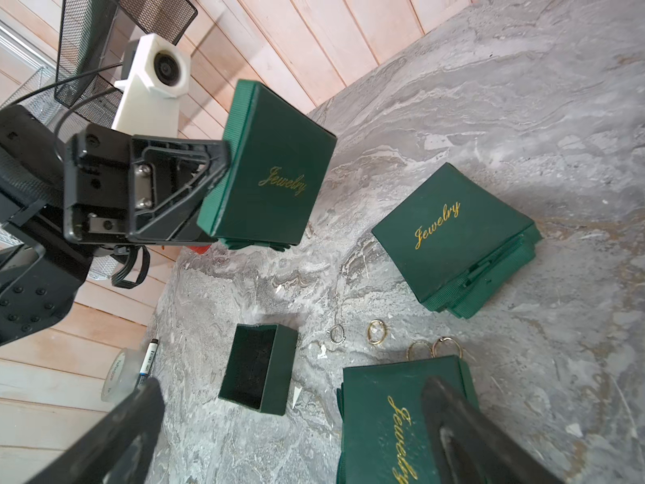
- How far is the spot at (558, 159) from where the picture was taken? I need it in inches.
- Roughly 9.1 in
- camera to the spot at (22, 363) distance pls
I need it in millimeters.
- Roughly 507 mm
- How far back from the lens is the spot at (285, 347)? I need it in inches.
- Roughly 11.8 in
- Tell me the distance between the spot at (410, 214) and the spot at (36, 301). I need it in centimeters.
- Roughly 33.5 cm
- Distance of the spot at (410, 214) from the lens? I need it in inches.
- Roughly 9.9 in
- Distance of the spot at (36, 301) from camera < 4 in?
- Nope
